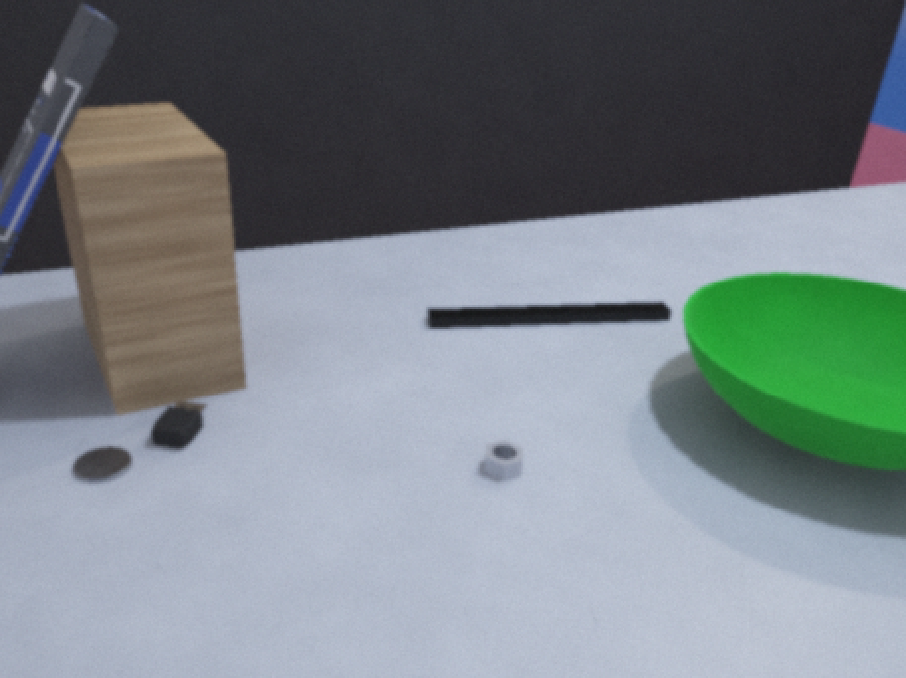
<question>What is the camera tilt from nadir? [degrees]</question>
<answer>Around 63 degrees</answer>
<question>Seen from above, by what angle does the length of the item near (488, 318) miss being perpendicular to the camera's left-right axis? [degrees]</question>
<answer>Around 79 degrees</answer>
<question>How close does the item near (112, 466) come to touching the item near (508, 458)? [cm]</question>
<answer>Around 14.9 cm</answer>
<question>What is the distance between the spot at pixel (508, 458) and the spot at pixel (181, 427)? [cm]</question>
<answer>Around 14.3 cm</answer>
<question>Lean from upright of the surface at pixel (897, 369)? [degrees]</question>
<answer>Around 55 degrees</answer>
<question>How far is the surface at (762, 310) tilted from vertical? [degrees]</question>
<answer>Around 35 degrees</answer>
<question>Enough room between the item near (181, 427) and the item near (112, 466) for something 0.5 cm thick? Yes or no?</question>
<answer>Yes</answer>
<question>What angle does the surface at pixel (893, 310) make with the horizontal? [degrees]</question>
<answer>Around 63 degrees</answer>
